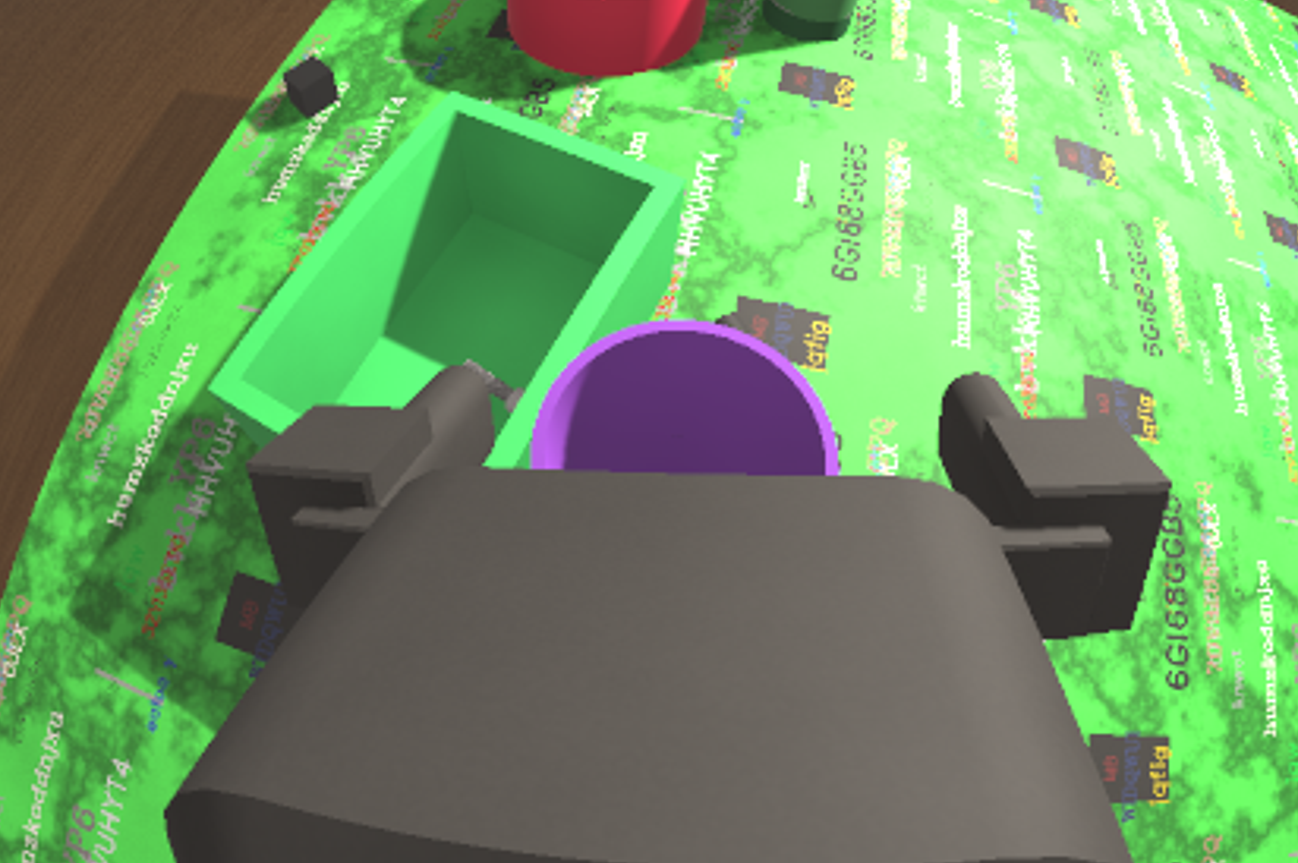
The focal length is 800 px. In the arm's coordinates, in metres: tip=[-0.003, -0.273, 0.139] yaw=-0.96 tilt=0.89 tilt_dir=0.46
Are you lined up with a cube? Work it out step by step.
Cube: at (310, 86)
Going straight down, the gripper lands at: (670, 562)
Gap right in the picture ≈ -0.185 m
Gap up in the picture ≈ 0.194 m
Picture right, in the arm's axes = (cos(yaw), sin(yaw)) = (cos(-0.96), sin(-0.96)) = (0.574, -0.819)
Picture up, in the arm's axes = (-sin(yaw), cos(yaw)) = (0.819, 0.574)
Move = gap right × picture right + gap up × picture up = -0.185 × (0.574, -0.819) + 0.194 × (0.819, 0.574) = (0.053, 0.263) m
Goal = tip + move = (-0.003, -0.273) + (0.053, 0.263) = (0.050, -0.010) m
Length of the move = √(0.053² + 0.263²) = 0.268 m
Lined up (within 0.02 m)? 0.268 ≥ 0.02, so no
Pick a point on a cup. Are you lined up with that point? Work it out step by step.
Cup: at (685, 407)
Going straight down, the gripper lands at: (670, 562)
Gap right in the picture ≈ -0.002 m
Gap up in the picture ≈ 0.026 m
Picture right, in the arm's axes = (cos(yaw), sin(yaw)) = (cos(-0.96), sin(-0.96)) = (0.574, -0.819)
Picture up, in the arm's axes = (-sin(yaw), cos(yaw)) = (0.819, 0.574)
Move = gap right × picture right + gap up × picture up = -0.002 × (0.574, -0.819) + 0.026 × (0.819, 0.574) = (0.020, 0.017) m
Goal = tip + move = (-0.003, -0.273) + (0.020, 0.017) = (0.017, -0.256) m
Length of the move = √(0.020² + 0.017²) = 0.026 m
Lined up (within 0.02 m)? 0.026 ≥ 0.02, so no
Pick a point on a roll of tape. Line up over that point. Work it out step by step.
Roll of tape: at (606, 14)
Going straight down, the gripper lands at: (670, 562)
Gap right in the picture ≈ -0.049 m
Gap up in the picture ≈ 0.233 m
Picture right, in the arm's axes = (cos(yaw), sin(yaw)) = (cos(-0.96), sin(-0.96)) = (0.574, -0.819)
Picture up, in the arm's axes = (-sin(yaw), cos(yaw)) = (0.819, 0.574)
Move = gap right × picture right + gap up × picture up = -0.049 × (0.574, -0.819) + 0.233 × (0.819, 0.574) = (0.163, 0.174) m
Goal = tip + move = (-0.003, -0.273) + (0.163, 0.174) = (0.160, -0.099) m
Length of the move = √(0.163² + 0.174²) = 0.238 m
Lined up before the move (within 0.02 m)? 0.238 ≥ 0.02, so no
